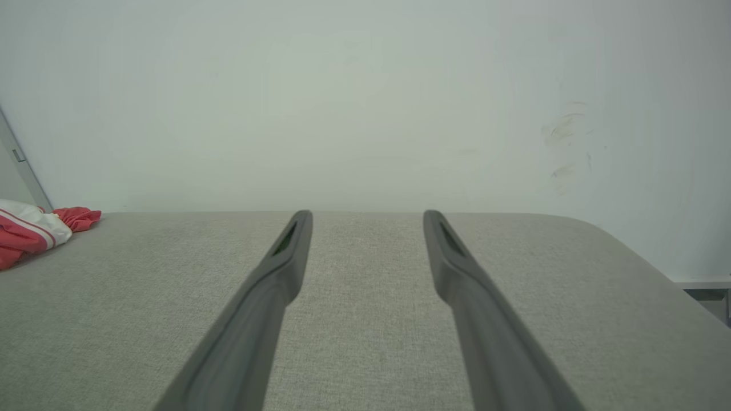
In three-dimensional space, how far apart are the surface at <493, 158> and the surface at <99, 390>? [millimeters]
683 mm
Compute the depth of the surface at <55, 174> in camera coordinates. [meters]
0.741 m
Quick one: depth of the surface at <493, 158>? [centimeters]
60.6 cm
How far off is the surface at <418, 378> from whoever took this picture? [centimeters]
21.7 cm
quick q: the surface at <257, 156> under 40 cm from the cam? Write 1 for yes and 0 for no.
0
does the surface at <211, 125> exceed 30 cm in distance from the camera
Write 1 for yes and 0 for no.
1
